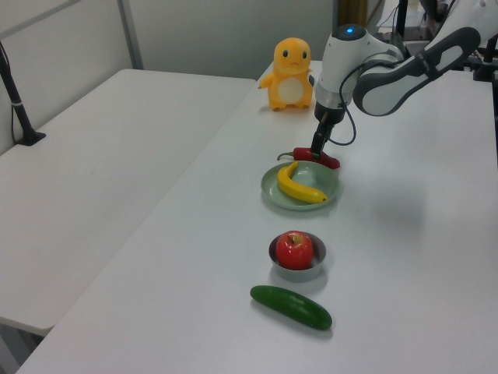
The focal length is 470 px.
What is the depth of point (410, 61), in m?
0.926
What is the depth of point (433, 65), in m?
0.912
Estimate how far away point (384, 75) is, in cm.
95.6
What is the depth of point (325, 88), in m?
1.087
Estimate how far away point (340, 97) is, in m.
1.089
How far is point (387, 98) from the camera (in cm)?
96.3
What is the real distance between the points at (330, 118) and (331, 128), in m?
0.049
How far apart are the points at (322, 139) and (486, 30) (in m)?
0.419
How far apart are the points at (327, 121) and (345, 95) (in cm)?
8.7
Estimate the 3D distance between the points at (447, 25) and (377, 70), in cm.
15.2
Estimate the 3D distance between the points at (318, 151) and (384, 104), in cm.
24.9
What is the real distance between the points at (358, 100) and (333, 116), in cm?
14.7
